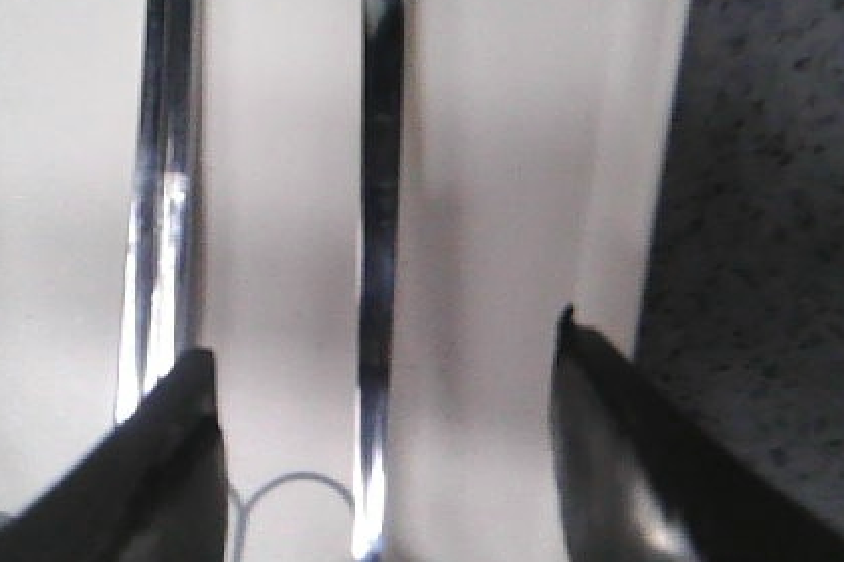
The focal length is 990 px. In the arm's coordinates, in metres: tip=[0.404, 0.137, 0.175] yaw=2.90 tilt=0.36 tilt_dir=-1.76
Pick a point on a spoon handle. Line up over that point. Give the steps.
Spoon handle: at (380, 104)
Spot straight below the gripper: (400, 318)
Offset right in the picture ≈ -0.002 m
Offset up in the picture ≈ 0.039 m
Picture right, in the arm's axes = (cos(yaw), sin(yaw)) = (cos(2.90), sin(2.90)) = (-0.971, 0.239)
Picture up, in the arm's axes = (-sin(yaw), cos(yaw)) = (-0.239, -0.971)
Move = offset right × picture right + offset up × picture up = -0.002 × (-0.971, 0.239) + 0.039 × (-0.239, -0.971) = (-0.007, -0.038) m
Target = tip + move = (0.404, 0.137) + (-0.007, -0.038) = (0.397, 0.099) m
Distance to move = √((-0.007)² + (-0.038)²) = 0.039 m
Lined up before the move (within 0.02 m)? 0.039 ≥ 0.02, so no
